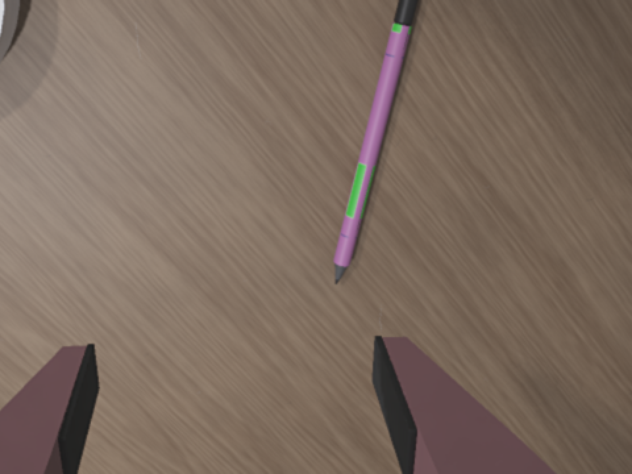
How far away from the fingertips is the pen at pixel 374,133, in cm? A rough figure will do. 21 centimetres
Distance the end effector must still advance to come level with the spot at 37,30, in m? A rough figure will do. 0.21 metres
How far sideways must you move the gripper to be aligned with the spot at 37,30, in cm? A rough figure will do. 9 centimetres left
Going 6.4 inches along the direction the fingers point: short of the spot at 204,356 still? yes
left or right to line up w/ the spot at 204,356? left
